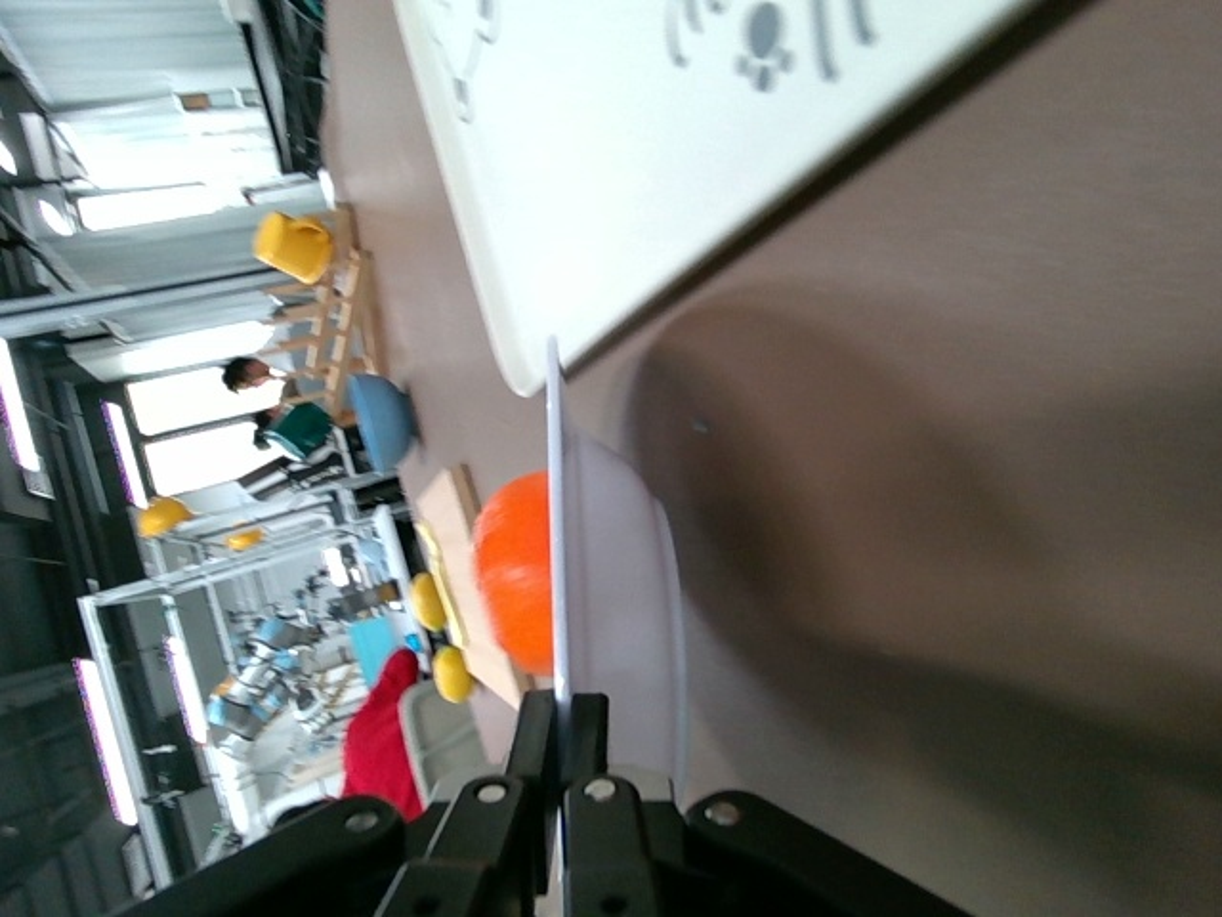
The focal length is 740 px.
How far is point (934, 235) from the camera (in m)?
0.15
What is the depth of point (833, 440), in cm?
19.8
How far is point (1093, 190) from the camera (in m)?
0.12
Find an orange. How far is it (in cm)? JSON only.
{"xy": [510, 539], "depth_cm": 22.7}
